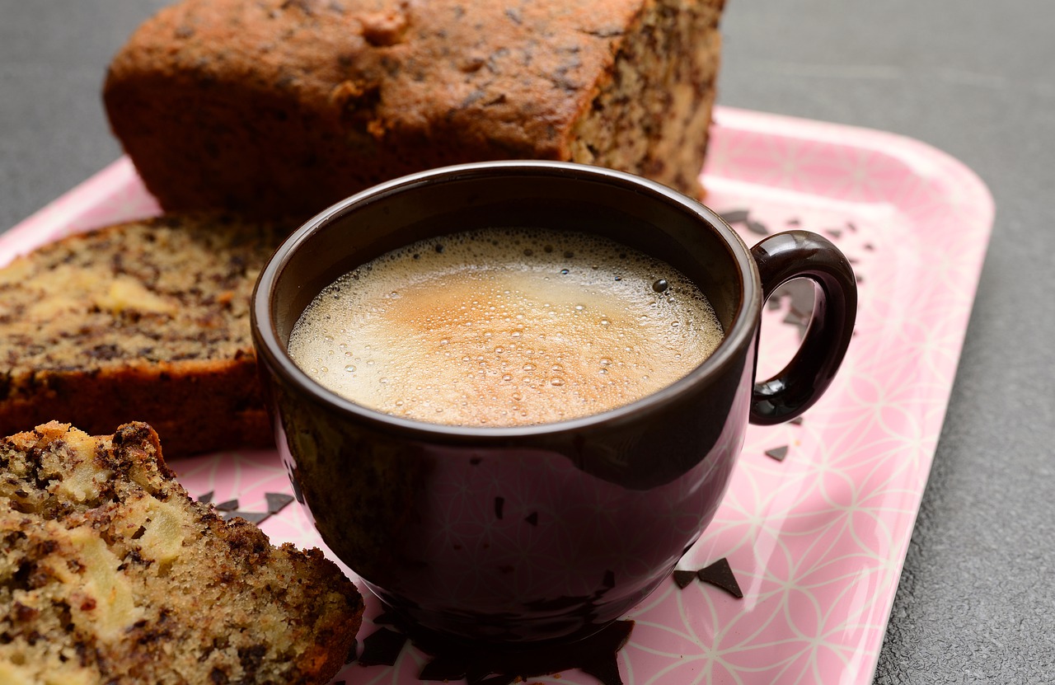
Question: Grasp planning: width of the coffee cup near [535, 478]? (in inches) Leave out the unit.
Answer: 3.3

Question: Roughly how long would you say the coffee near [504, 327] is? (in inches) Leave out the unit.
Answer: 2.6

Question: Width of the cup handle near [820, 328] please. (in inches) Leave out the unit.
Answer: 0.6

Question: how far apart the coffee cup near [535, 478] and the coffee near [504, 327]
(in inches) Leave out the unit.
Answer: 1.7

